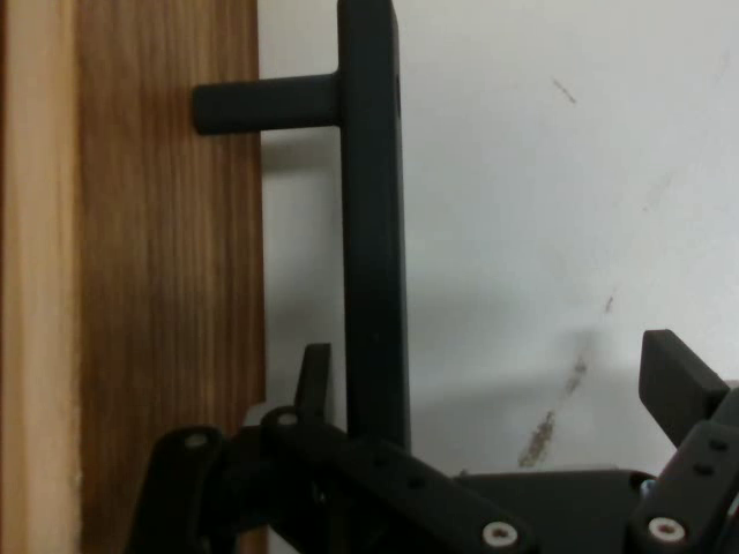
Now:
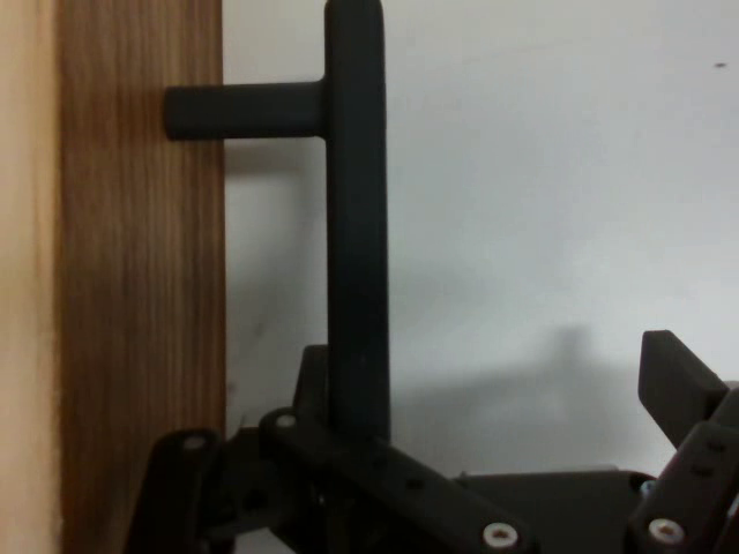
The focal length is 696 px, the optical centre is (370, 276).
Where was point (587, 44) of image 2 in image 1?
out of view
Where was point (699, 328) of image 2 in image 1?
out of view
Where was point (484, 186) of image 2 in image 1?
out of view
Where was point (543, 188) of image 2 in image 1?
out of view
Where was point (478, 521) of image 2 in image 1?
on the gripper
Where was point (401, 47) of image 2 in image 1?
out of view
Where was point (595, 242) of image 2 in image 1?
out of view
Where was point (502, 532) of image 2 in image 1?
on the gripper
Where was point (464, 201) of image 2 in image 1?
out of view
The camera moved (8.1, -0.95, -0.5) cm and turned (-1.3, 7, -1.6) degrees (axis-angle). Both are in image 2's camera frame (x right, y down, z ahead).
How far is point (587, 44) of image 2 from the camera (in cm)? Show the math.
Match in image 1: out of view, so can't triangulate
Estimated depth ≈ 23.1 cm
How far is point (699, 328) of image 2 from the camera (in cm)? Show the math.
Match in image 1: out of view, so can't triangulate
Estimated depth ≈ 22.3 cm
